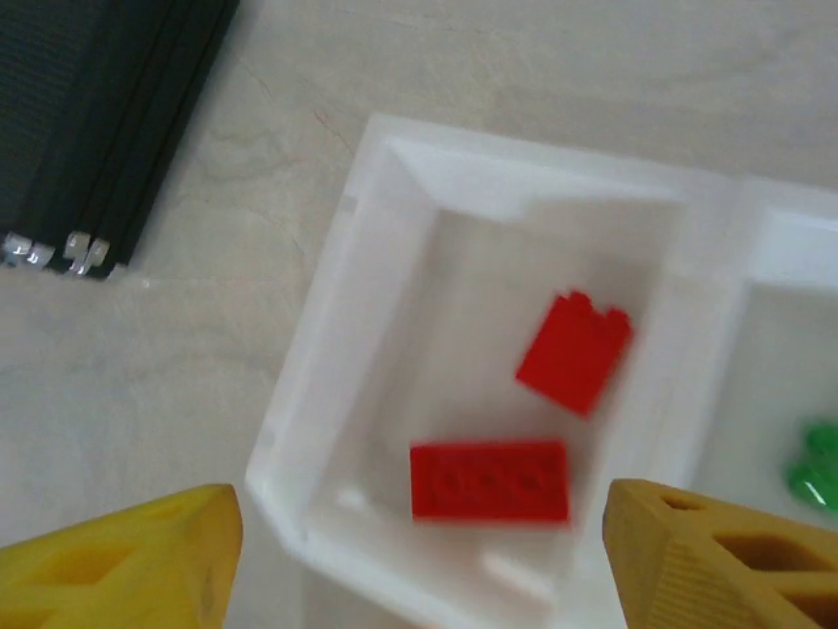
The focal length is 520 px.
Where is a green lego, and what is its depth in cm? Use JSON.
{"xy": [817, 464], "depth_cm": 17.7}
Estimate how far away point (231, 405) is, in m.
0.28
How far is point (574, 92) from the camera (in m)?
0.24
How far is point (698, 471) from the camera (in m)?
0.20
